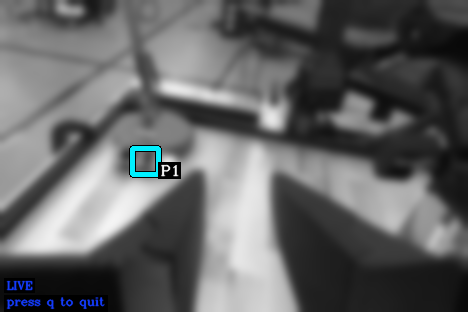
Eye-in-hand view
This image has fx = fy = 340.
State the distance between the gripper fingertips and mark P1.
approx. 44.2 centimetres
